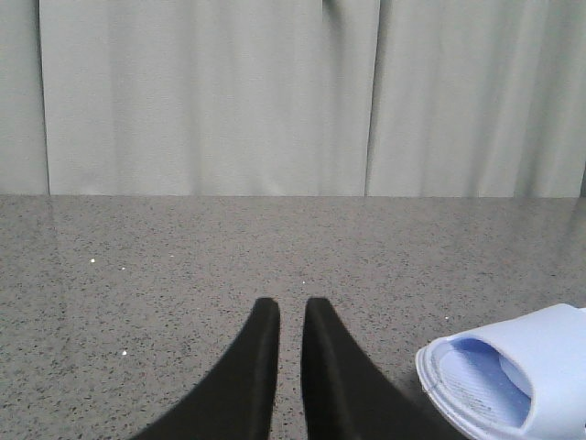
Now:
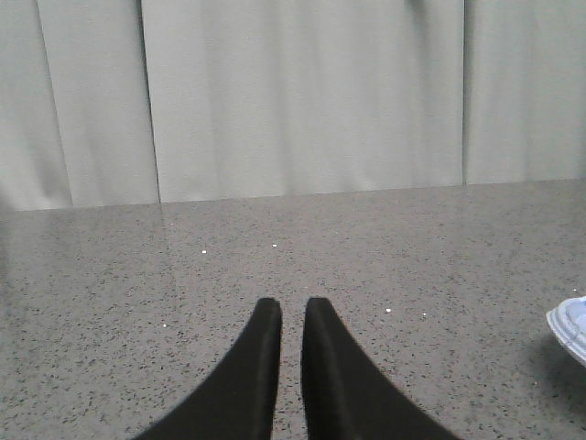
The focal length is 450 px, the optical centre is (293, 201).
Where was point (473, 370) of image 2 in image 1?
hidden
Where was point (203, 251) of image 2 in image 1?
[92, 260]
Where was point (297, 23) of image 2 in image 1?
[213, 18]
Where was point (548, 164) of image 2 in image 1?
[440, 181]
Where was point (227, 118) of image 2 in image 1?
[131, 110]
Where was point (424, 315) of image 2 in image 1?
hidden
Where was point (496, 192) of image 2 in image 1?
[393, 206]
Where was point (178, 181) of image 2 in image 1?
[71, 173]
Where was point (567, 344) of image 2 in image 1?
[428, 391]
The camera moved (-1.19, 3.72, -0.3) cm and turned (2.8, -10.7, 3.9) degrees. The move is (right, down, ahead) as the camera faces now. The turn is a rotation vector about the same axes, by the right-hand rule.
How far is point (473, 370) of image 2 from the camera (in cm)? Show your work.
Same point in image 1: hidden, so can't triangulate
Depth ≈ 26.9 cm
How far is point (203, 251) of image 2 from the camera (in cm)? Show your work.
Same point in image 1: (92, 260)
Lens distortion: small
Corrected for the turn = (92, 260) rotated by (-2.8, 10.7, -3.9) degrees = (190, 288)
Disparity in y = 288 − 251 = 37 px
Pixels from centre = 288 − 201 = 87 px
Depth = (focal length × move down − pixels from centre × move ahead) ÷ disparity = (450 × 3.72 − 87 × (-0.3)) ÷ 37 = (1674 − (-26.1)) ÷ 37 = 1700.1 ÷ 37 = 45.9 cm
